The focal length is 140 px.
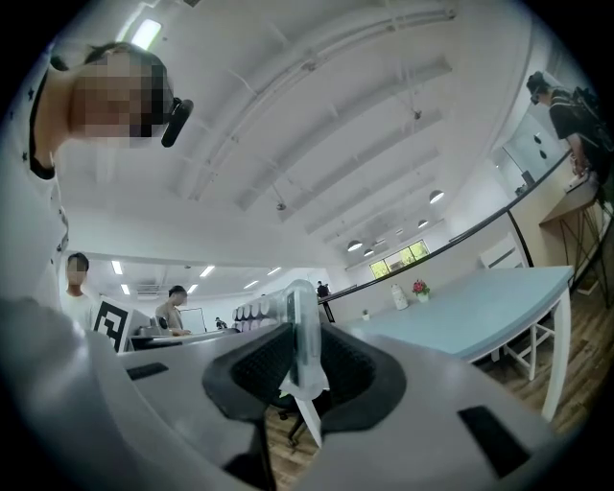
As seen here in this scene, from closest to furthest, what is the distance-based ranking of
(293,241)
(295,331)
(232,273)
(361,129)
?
(295,331)
(361,129)
(293,241)
(232,273)

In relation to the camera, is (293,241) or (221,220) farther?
(293,241)

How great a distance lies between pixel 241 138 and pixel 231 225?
1730mm

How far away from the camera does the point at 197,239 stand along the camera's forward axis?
2122mm

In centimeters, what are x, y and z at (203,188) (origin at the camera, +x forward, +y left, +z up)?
(213.7, 182.2, 108.4)

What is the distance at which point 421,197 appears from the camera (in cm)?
478.5

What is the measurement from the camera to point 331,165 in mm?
3241

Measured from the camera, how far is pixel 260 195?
2934mm

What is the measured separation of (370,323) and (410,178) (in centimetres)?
538.6

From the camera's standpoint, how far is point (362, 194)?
4515 mm

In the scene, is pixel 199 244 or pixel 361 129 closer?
pixel 199 244

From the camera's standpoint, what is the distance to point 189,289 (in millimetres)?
4450

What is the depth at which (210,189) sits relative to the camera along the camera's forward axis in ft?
7.879

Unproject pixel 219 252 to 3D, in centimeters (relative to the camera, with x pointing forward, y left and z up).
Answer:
(239.4, 158.9, -5.8)

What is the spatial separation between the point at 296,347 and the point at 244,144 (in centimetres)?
278.8

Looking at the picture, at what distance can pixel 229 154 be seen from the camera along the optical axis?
1802mm

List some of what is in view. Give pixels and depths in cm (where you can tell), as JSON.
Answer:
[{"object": "calculator", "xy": [302, 345], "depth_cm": 9.4}, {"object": "table", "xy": [480, 298]}]

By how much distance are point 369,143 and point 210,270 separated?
5612 millimetres
